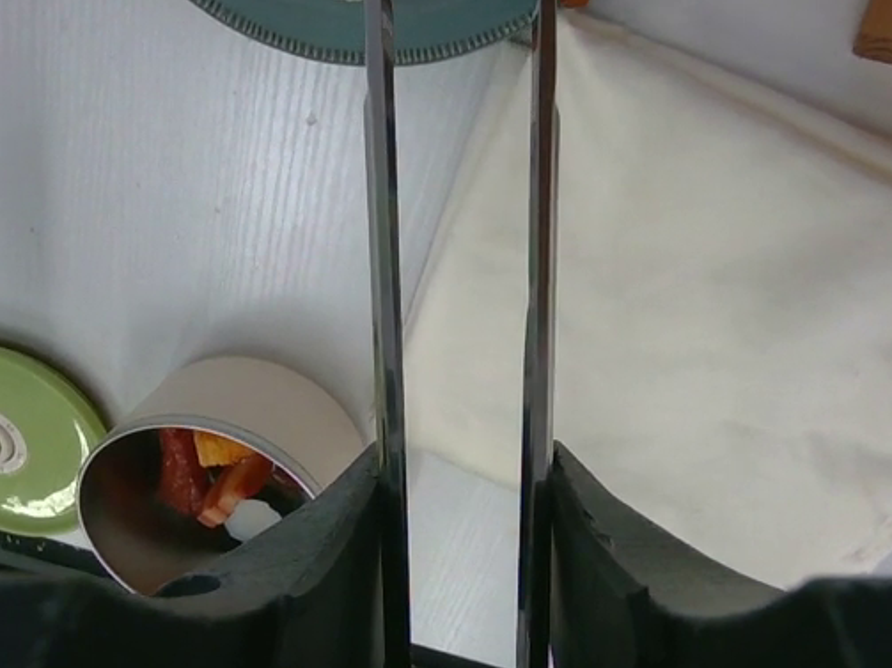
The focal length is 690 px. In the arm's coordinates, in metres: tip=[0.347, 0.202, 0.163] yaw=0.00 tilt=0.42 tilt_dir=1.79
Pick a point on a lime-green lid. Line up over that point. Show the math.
Lime-green lid: at (4, 434)
Spot straight below the gripper: (502, 254)
Gap right in the picture ≈ -0.248 m
Gap up in the picture ≈ -0.105 m
Picture right, in the arm's axes = (cos(yaw), sin(yaw)) = (cos(0.00), sin(0.00)) = (1.000, 0.000)
Picture up, in the arm's axes = (-sin(yaw), cos(yaw)) = (0.000, 1.000)
Move = gap right × picture right + gap up × picture up = -0.248 × (1.000, 0.000) + (-0.105) × (0.000, 1.000) = (-0.248, -0.105) m
Goal = tip + move = (0.347, 0.202) + (-0.248, -0.105) = (0.099, 0.097) m
Distance to move = √((-0.248)² + (-0.105)²) = 0.269 m
Lined up to begin with (within 0.02 m)? 0.269 ≥ 0.02, so no
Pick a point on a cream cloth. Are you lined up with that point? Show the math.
Cream cloth: at (800, 307)
Spot straight below the gripper: (502, 254)
Gap right in the picture ≈ 0.115 m
Gap up in the picture ≈ -0.015 m
Picture right, in the arm's axes = (cos(yaw), sin(yaw)) = (cos(0.00), sin(0.00)) = (1.000, 0.000)
Picture up, in the arm's axes = (-sin(yaw), cos(yaw)) = (0.000, 1.000)
Move = gap right × picture right + gap up × picture up = 0.115 × (1.000, 0.000) + (-0.015) × (0.000, 1.000) = (0.115, -0.015) m
Goal = tip + move = (0.347, 0.202) + (0.115, -0.015) = (0.462, 0.187) m
Distance to move = √(0.115² + (-0.015)²) = 0.116 m
Lined up (within 0.02 m)? 0.116 ≥ 0.02, so no
